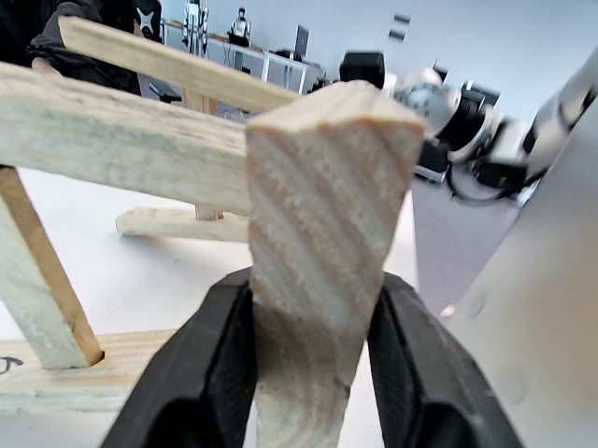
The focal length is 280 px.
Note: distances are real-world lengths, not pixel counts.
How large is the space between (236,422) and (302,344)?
0.023m

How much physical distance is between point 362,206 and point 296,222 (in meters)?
0.015

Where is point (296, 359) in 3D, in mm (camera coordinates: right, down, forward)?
(-3, 31, 77)

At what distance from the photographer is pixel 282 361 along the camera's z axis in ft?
0.257

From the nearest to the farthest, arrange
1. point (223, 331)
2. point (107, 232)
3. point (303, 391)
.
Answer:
point (223, 331) → point (303, 391) → point (107, 232)

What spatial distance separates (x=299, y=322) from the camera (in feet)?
0.236

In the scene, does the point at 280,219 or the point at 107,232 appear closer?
the point at 280,219

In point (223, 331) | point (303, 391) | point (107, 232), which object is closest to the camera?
point (223, 331)

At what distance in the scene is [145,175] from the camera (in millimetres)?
80

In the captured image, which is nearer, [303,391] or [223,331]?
[223,331]

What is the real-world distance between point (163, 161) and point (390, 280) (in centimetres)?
6.8

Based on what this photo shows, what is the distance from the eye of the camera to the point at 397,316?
6.4 centimetres

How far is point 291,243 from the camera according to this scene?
0.065 meters

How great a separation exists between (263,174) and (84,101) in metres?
0.058

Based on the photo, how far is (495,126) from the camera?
1.161 feet

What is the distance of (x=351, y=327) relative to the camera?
72 mm

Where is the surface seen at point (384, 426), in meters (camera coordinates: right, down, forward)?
(0.019, 0.044, 0.068)

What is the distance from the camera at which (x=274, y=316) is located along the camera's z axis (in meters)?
0.072

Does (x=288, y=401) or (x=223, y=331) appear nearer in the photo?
(x=223, y=331)

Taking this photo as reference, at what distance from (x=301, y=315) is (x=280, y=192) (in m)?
0.031

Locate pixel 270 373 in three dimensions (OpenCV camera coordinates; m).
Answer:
(-0.010, 0.037, 0.081)

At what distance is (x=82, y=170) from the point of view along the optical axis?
0.260 feet

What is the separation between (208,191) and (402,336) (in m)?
0.060
